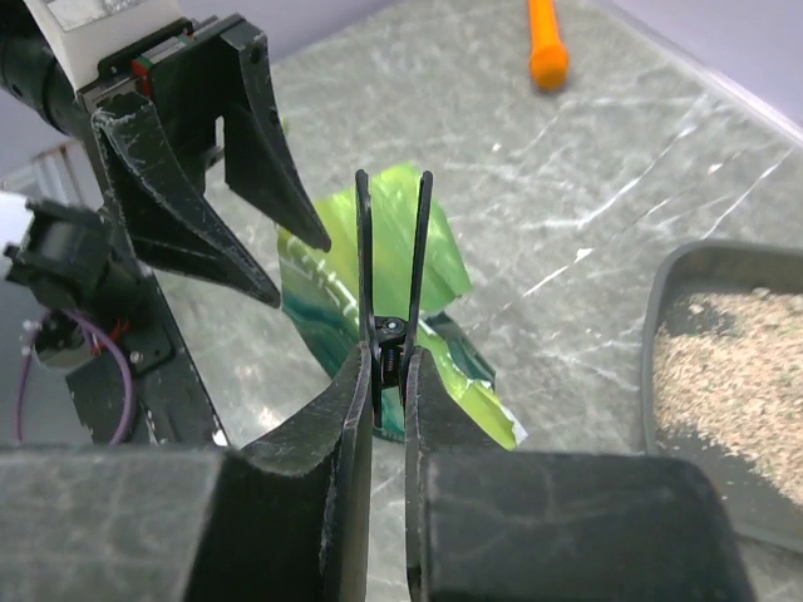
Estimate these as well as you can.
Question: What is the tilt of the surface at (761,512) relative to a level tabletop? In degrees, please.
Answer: 3

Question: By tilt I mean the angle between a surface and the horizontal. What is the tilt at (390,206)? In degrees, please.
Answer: 6

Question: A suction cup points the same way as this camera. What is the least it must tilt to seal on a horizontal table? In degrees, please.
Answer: 26

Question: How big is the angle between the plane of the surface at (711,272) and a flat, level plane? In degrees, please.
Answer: 74

